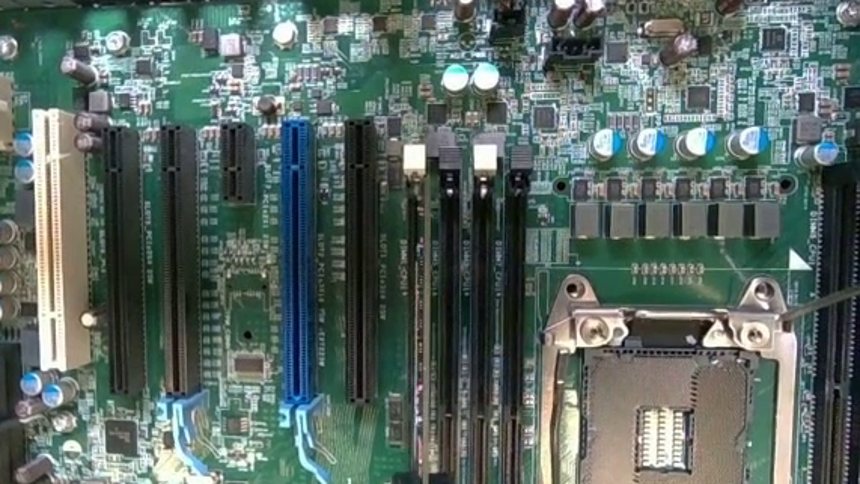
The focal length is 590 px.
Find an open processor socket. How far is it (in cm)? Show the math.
Pixel: (666, 434)
Endpoints: (539, 440), (792, 445)
Size in pixels = √((792 − 539)² + (445 − 440)²) = 253 px
Physical size ≈ 7.7 cm
Depth = focal length × physical size / size in pixels = 590 × 7.7 / 253 = 18.0 cm
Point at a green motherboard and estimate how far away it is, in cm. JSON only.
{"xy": [258, 352], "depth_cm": 20.2}
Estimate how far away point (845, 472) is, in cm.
18.0
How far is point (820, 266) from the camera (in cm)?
17.8
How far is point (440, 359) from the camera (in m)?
0.192
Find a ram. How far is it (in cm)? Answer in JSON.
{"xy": [419, 321], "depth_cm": 19.2}
